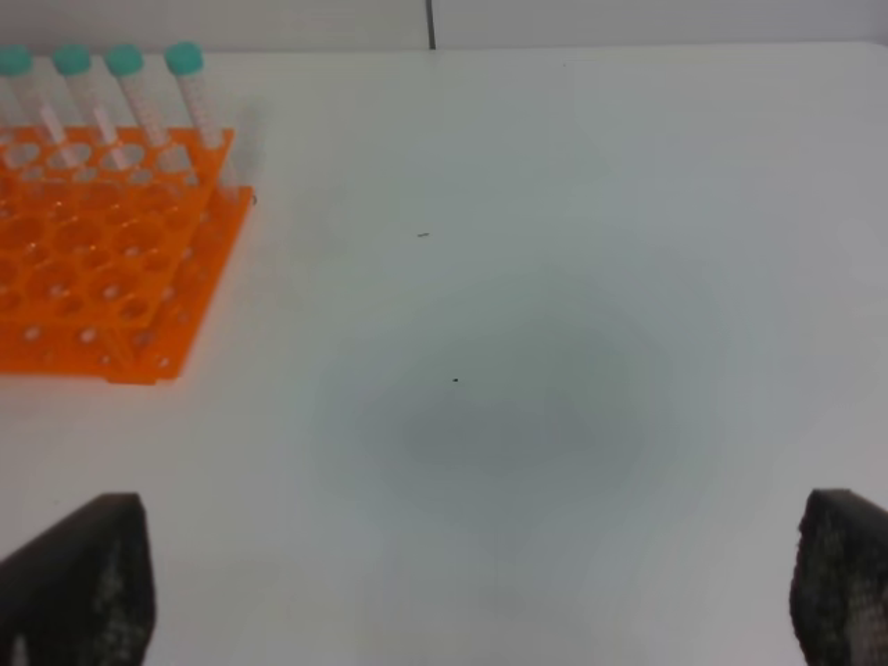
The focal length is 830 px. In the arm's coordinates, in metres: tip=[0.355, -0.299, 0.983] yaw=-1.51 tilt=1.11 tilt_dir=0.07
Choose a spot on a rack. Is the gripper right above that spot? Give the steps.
Rack: at (96, 264)
Spot straight below the gripper: below the picture
Offset right in the picture ≈ -0.208 m
Offset up in the picture ≈ 0.300 m
Picture right, in the arm's axes = (cos(yaw), sin(yaw)) = (cos(-1.51), sin(-1.51)) = (0.061, -0.998)
Picture up, in the arm's axes = (-sin(yaw), cos(yaw)) = (0.998, 0.061)
Move = offset right × picture right + offset up × picture up = -0.208 × (0.061, -0.998) + 0.300 × (0.998, 0.061) = (0.287, 0.226) m
New position = tip + move = (0.355, -0.299) + (0.287, 0.226) = (0.642, -0.073) m
Distance to move = √(0.287² + 0.226²) = 0.365 m
Lined up (within 0.02 m)? 0.365 ≥ 0.02, so no
